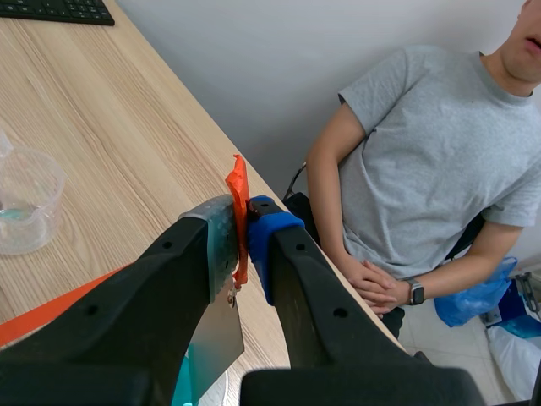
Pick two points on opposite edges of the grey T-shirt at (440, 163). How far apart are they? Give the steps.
Real span ~ 52.4 cm
Edge pixels: (440, 48), (440, 262)
Span in the image = 262 - 48 = 214 px
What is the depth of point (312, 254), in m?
0.089
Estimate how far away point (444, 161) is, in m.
0.738
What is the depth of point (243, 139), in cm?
107.2
